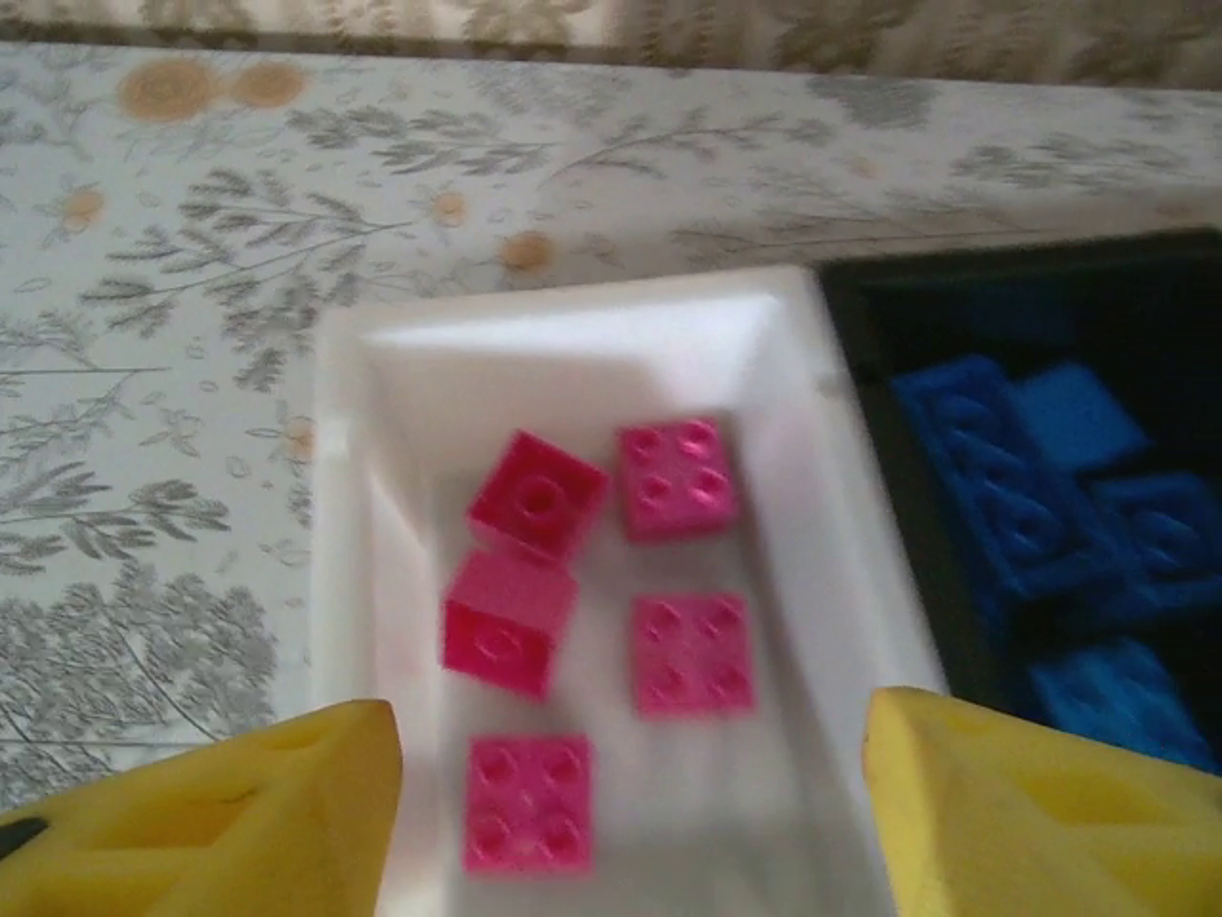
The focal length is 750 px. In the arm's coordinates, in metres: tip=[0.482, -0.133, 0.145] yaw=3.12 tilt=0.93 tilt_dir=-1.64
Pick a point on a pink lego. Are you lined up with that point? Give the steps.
Pink lego: pixel (690, 639)
Spot straight below the gripper: (601, 792)
Error right in the picture ≈ 0.023 m
Error up in the picture ≈ 0.038 m
Picture right, in the arm's axes = (cos(yaw), sin(yaw)) = (cos(3.12), sin(3.12)) = (-1.000, 0.022)
Picture up, in the arm's axes = (-sin(yaw), cos(yaw)) = (-0.022, -1.000)
Move = error right × picture right + error up × picture up = 0.023 × (-1.000, 0.022) + 0.038 × (-0.022, -1.000) = (-0.024, -0.037) m
Goal = tip + move = (0.482, -0.133) + (-0.024, -0.037) = (0.458, -0.170) m
Distance to move = √((-0.024)² + (-0.037)²) = 0.044 m
Lined up (within 0.02 m)? 0.044 ≥ 0.02, so no
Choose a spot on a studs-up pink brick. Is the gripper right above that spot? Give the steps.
Studs-up pink brick: pixel (527, 784)
Spot straight below the gripper: (601, 792)
Error right in the picture ≈ -0.020 m
Error up in the picture ≈ 0.001 m
Picture right, in the arm's axes = (cos(yaw), sin(yaw)) = (cos(3.12), sin(3.12)) = (-1.000, 0.022)
Picture up, in the arm's axes = (-sin(yaw), cos(yaw)) = (-0.022, -1.000)
Move = error right × picture right + error up × picture up = -0.020 × (-1.000, 0.022) + 0.001 × (-0.022, -1.000) = (0.020, -0.001) m
Goal = tip + move = (0.482, -0.133) + (0.020, -0.001) = (0.502, -0.134) m
Distance to move = √(0.020² + (-0.001)²) = 0.02002 m
Lined up (within 0.02 m)? 0.02002 ≥ 0.02, so no
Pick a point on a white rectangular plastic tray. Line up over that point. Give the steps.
White rectangular plastic tray: pixel (736, 816)
Spot straight below the gripper: (601, 792)
Error right in the picture ≈ 0.036 m
Error up in the picture ≈ -0.006 m
Picture right, in the arm's axes = (cos(yaw), sin(yaw)) = (cos(3.12), sin(3.12)) = (-1.000, 0.022)
Picture up, in the arm's axes = (-sin(yaw), cos(yaw)) = (-0.022, -1.000)
Move = error right × picture right + error up × picture up = 0.036 × (-1.000, 0.022) + (-0.006) × (-0.022, -1.000) = (-0.036, 0.007) m
Goal = tip + move = (0.482, -0.133) + (-0.036, 0.007) = (0.446, -0.126) m
Distance to move = √((-0.036)² + 0.007²) = 0.037 m
Lined up to begin with (within 0.02 m)? 0.037 ≥ 0.02, so no
